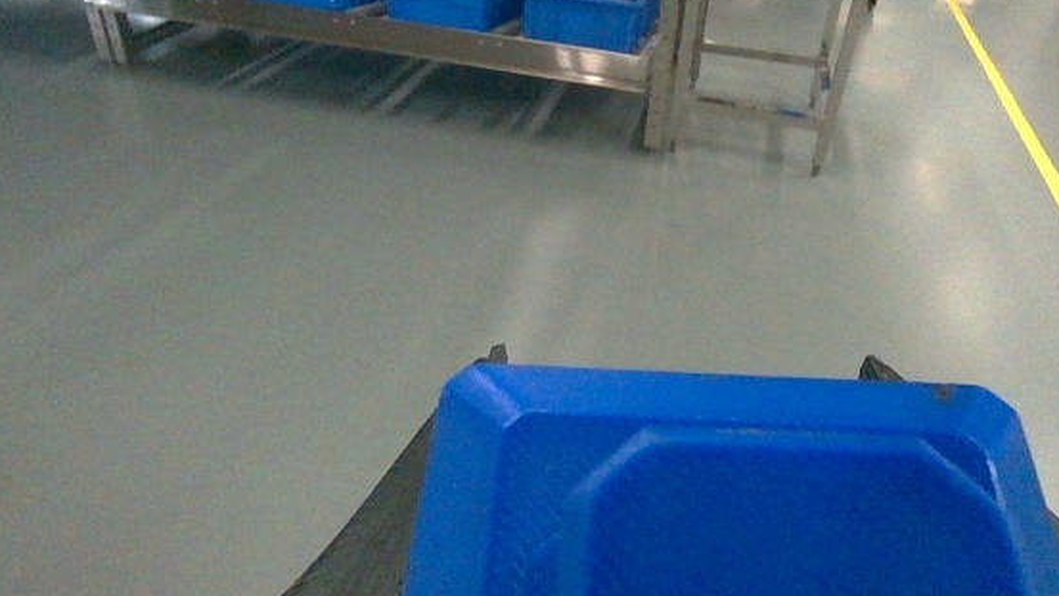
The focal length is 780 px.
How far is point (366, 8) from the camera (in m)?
2.420
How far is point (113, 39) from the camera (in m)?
2.688
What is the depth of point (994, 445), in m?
0.064
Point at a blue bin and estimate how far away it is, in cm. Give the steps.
Location: (791, 499)
Edges: (420, 512), (1048, 512)
Apparent span = 1048 - 420 = 628 px
True span ≈ 5.3 cm
Distance from the camera = focal length × true span / apparent span = 780 × 5.3 / 628 = 6.6 cm
